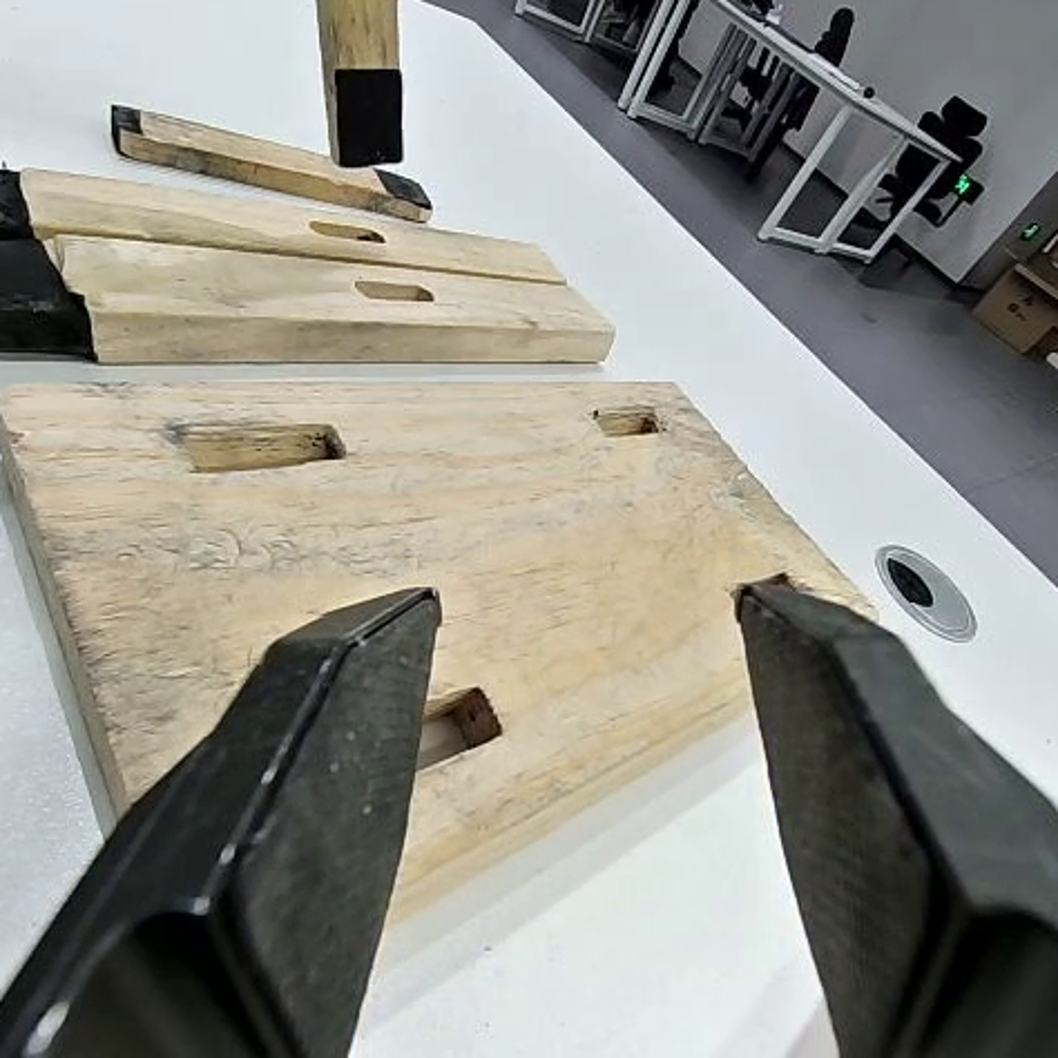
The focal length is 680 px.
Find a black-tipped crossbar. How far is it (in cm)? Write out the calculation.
Location: (356, 34)
Endpoints: (324, 78), (400, 75)
Apparent size = sqrt((400 - 324)**2 + (78 - 75)**2) = 76 px
Actual size ~ 2.5 cm
Distance = focal length * actual size / apparent size = 680 * 2.5 / 76 = 22.4 cm
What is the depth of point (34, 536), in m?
0.148
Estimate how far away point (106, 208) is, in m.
0.215
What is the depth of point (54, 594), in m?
0.139
